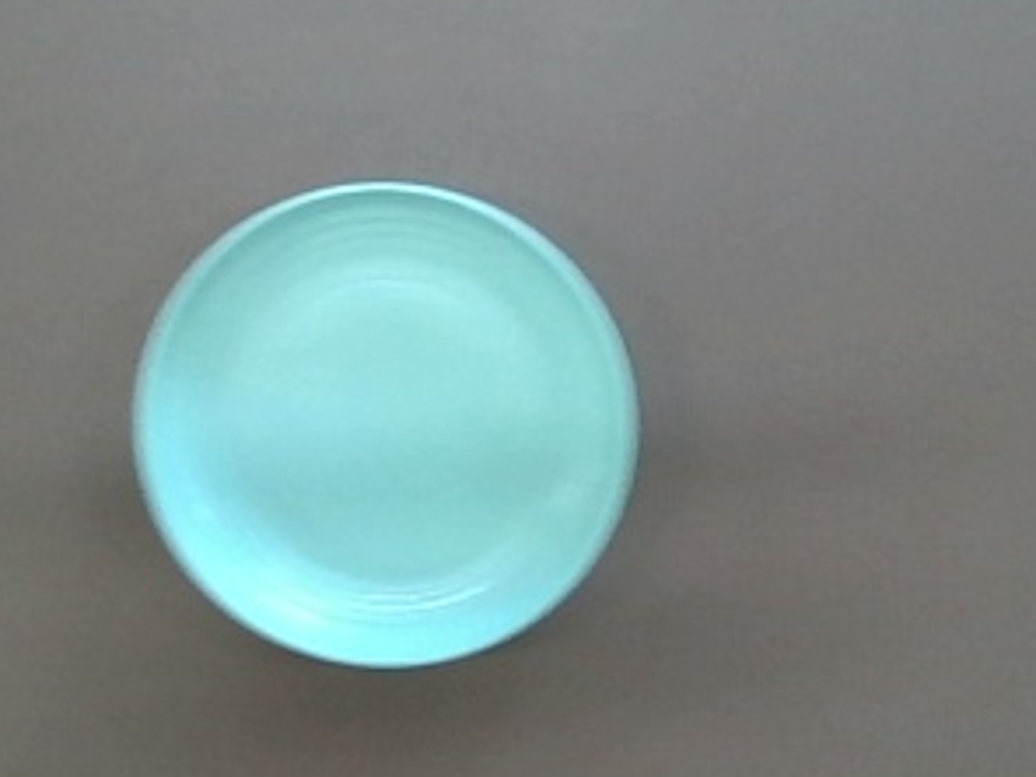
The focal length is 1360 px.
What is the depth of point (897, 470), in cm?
57.6
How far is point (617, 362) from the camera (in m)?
0.538
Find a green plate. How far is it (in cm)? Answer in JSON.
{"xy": [386, 428], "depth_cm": 56.6}
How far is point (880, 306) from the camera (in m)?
0.565
